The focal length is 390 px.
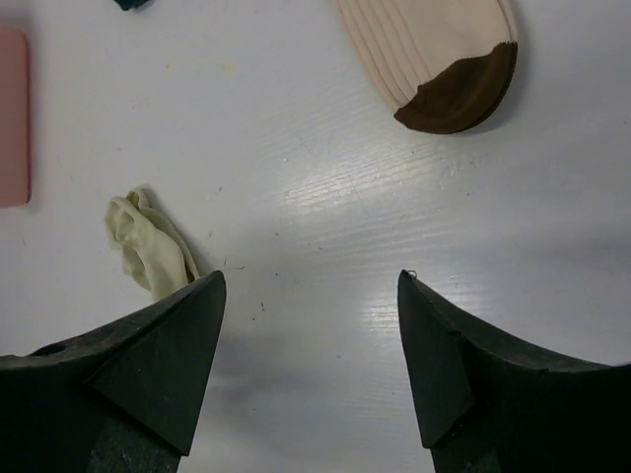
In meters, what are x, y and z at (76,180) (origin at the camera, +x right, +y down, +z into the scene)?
(-0.284, -0.062, 0.441)

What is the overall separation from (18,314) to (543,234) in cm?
71.2

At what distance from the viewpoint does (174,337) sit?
0.330ft

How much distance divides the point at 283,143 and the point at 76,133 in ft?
0.95

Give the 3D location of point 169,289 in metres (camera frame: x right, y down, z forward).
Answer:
(-0.144, 0.051, 0.360)

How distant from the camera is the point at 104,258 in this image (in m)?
0.43

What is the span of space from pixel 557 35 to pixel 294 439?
32.7cm

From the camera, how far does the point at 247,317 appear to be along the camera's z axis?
326 millimetres

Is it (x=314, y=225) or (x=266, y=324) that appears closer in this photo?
(x=314, y=225)

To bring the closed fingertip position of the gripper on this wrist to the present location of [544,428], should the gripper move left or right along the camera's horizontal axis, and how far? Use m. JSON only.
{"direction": "right", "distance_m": 0.037}

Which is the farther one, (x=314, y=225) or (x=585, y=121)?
(x=314, y=225)

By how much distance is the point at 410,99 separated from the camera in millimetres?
221

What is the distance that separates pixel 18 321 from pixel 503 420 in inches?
29.06

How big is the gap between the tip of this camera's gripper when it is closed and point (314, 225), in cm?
13.1

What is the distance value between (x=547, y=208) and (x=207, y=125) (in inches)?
10.04

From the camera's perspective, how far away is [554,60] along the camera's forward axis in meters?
0.19

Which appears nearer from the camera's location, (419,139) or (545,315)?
(545,315)

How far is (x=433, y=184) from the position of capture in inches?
8.97

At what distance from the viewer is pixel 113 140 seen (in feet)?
1.29

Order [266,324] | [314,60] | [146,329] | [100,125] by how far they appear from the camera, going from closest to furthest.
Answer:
[146,329], [314,60], [266,324], [100,125]

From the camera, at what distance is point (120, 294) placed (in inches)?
16.74

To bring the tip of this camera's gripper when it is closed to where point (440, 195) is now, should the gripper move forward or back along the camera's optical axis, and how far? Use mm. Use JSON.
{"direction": "forward", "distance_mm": 77}

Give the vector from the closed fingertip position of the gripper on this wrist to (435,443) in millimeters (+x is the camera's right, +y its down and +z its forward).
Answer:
(34, 35, -52)

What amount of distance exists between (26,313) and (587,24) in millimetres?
723

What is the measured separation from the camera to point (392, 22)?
8.72 inches

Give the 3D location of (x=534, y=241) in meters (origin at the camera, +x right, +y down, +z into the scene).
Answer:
(0.112, 0.004, 0.204)

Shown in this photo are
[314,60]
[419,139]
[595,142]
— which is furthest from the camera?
[314,60]
